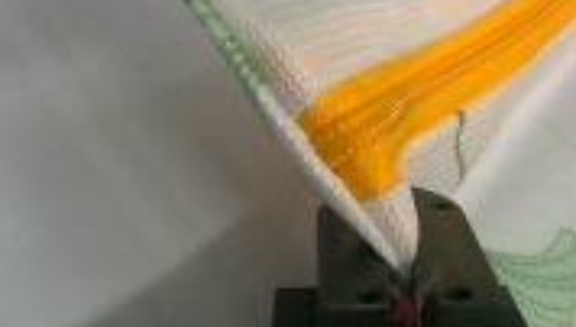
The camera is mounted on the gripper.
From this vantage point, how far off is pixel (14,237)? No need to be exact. Around 0.10 meters
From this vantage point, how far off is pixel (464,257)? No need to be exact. Around 0.08 meters
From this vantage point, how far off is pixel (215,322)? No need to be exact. Around 0.10 meters
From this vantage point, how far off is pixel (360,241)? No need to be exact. Around 0.09 meters
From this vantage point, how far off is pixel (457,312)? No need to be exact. Around 0.07 meters
